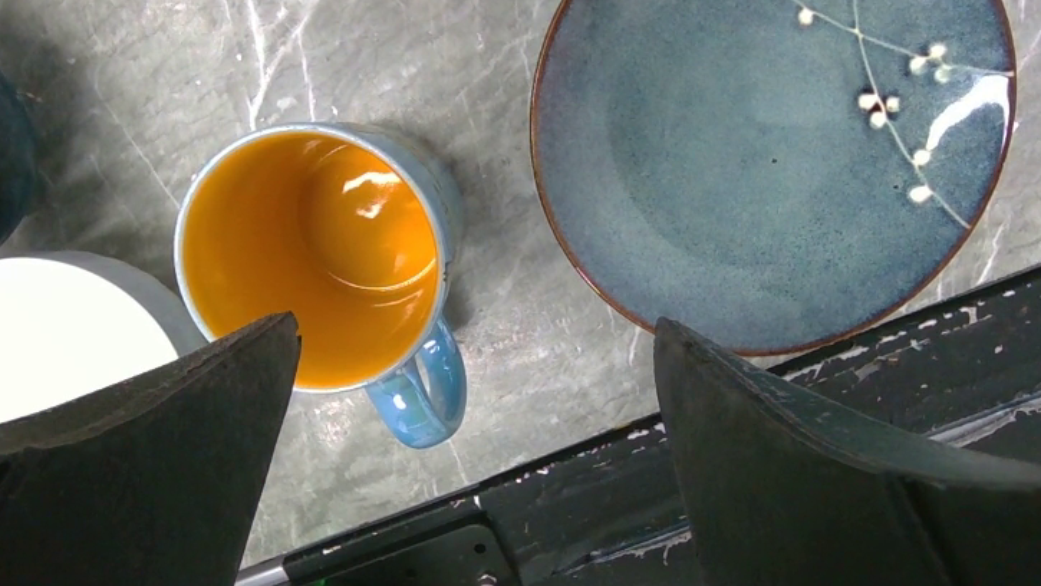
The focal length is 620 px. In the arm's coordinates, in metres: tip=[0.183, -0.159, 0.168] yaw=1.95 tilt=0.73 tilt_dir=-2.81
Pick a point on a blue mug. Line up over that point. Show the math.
Blue mug: pixel (315, 253)
Spot straight below the gripper: (474, 241)
Error right in the image ≈ -0.076 m
Error up in the image ≈ -0.005 m
Image right, in the arm's axes = (cos(yaw), sin(yaw)) = (cos(1.95), sin(1.95)) = (-0.370, 0.929)
Image up, in the arm's axes = (-sin(yaw), cos(yaw)) = (-0.929, -0.370)
Move = error right × image right + error up × image up = -0.076 × (-0.370, 0.929) + (-0.005) × (-0.929, -0.370) = (0.033, -0.069) m
Target = tip + move = (0.183, -0.159) + (0.033, -0.069) = (0.216, -0.228) m
Distance to move = √(0.033² + (-0.069)²) = 0.076 m
Lined up before moving (within 0.02 m)? 0.076 ≥ 0.02, so no
